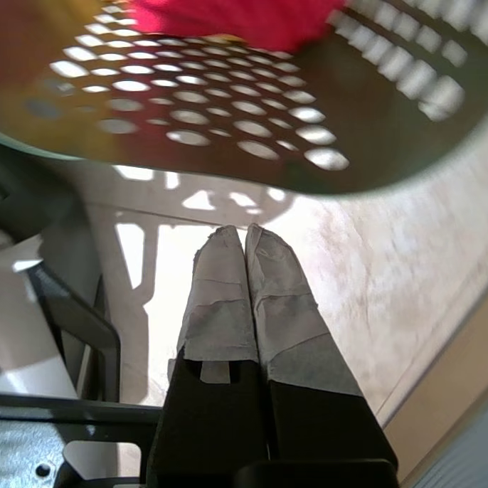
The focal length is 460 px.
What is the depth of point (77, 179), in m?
0.565
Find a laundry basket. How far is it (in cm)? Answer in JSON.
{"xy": [331, 119], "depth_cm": 29.8}
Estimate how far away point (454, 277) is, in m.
0.664
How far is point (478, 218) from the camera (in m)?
0.607
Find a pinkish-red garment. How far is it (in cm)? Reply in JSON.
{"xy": [277, 23], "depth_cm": 37.0}
